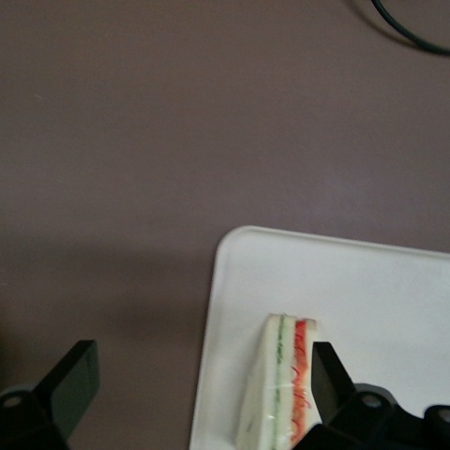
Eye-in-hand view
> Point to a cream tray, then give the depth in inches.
(x=401, y=300), 15 in
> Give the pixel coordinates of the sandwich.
(x=283, y=399)
